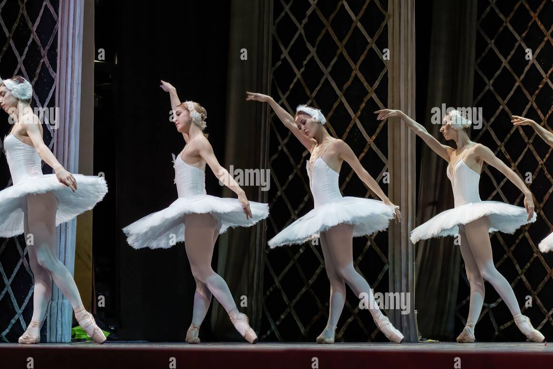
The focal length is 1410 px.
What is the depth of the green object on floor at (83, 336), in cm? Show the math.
Opposite edges: (71, 331), (109, 337)
True size: about 27.4 cm
Size in pixels = sqrt((109 - 71)^2 + (337 - 331)^2) = 38 px
Depth = focal length * true size / size in pixels = 1410 * 27.4 / 38 = 1016.7 cm
